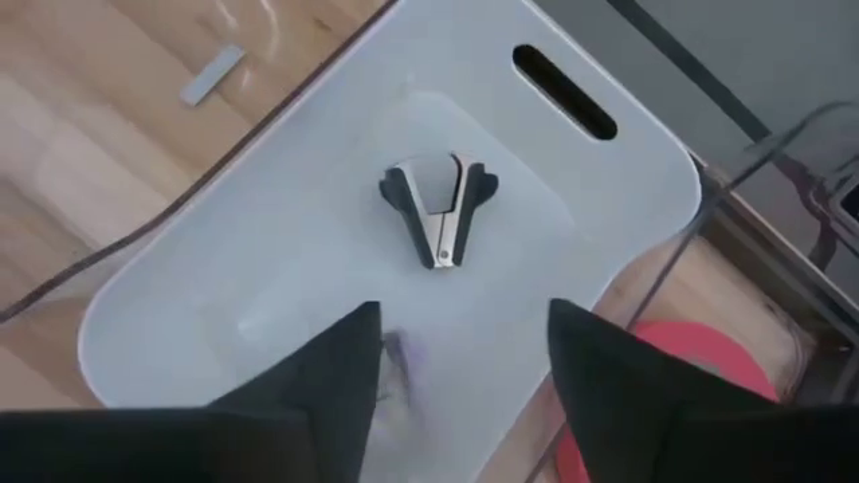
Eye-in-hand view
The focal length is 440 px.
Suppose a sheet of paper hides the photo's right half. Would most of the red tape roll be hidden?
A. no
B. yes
B
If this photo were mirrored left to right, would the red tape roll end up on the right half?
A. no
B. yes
A
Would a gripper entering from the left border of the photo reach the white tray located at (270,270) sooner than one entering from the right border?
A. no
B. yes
B
